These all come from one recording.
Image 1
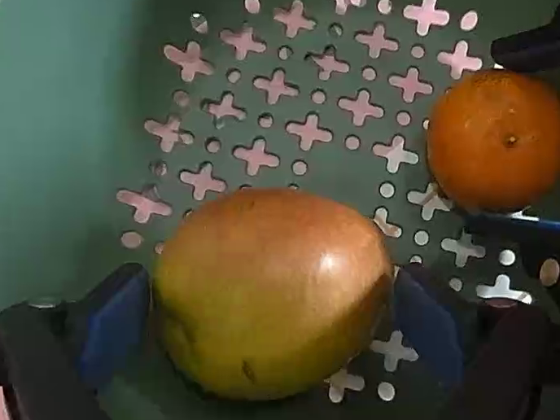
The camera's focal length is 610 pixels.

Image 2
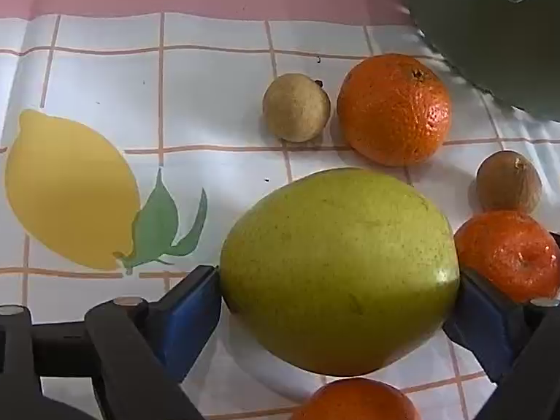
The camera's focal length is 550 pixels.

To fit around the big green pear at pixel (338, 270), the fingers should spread 5.6 centimetres.
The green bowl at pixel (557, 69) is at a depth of 19.8 centimetres.
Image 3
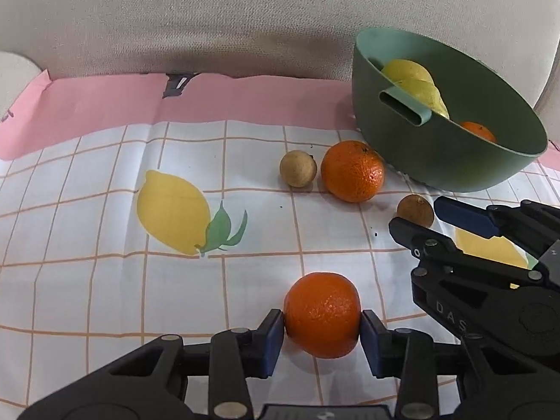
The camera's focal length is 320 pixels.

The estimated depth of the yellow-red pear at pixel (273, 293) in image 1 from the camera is 12.2 centimetres.
